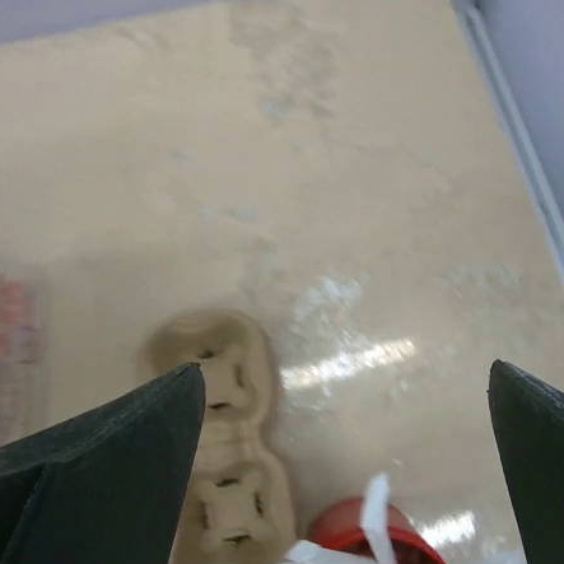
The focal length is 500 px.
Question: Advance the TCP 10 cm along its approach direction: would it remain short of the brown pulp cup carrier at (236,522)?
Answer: No

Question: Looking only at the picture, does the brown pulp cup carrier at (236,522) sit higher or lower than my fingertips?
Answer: Lower

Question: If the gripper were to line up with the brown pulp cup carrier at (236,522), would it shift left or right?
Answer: Left

